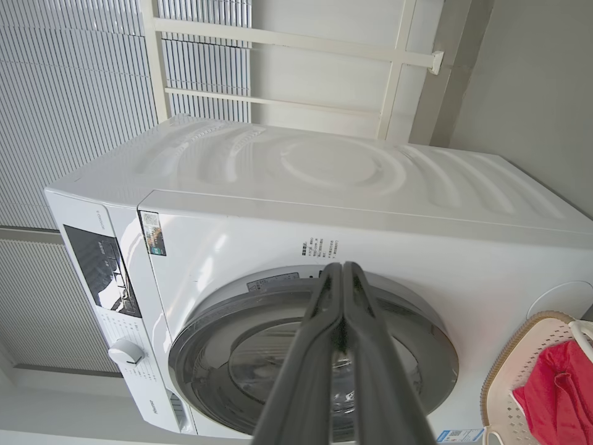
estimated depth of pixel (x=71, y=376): 7 feet.
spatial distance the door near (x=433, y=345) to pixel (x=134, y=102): 4 feet.
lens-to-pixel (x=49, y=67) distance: 4 feet.
